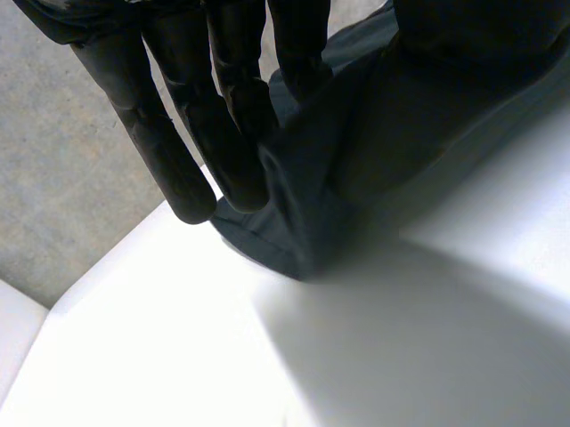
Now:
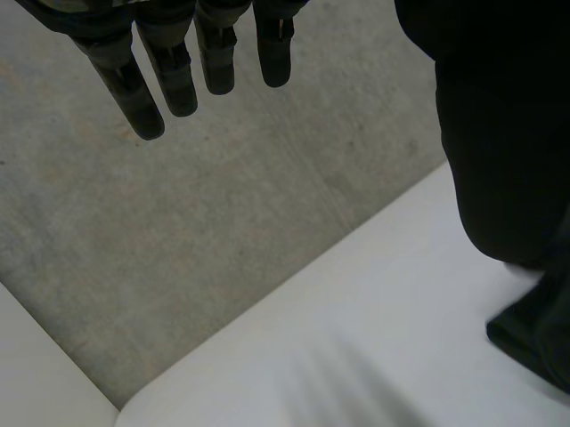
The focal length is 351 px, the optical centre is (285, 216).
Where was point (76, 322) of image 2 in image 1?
out of view
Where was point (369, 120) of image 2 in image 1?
out of view
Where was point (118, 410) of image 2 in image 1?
[48, 309]
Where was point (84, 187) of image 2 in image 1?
out of view
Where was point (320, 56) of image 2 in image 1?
out of view
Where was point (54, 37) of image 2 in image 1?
out of view
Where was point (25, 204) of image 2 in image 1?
out of view
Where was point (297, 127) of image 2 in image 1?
out of view
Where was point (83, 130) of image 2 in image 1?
out of view
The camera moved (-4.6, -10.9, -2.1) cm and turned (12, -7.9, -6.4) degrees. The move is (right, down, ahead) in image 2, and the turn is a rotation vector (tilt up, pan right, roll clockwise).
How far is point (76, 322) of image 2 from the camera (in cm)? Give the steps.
Same point in image 1: out of view, so can't triangulate
Depth ≈ 63.1 cm
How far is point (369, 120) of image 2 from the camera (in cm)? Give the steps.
Same point in image 1: out of view, so can't triangulate
Depth ≈ 71.7 cm
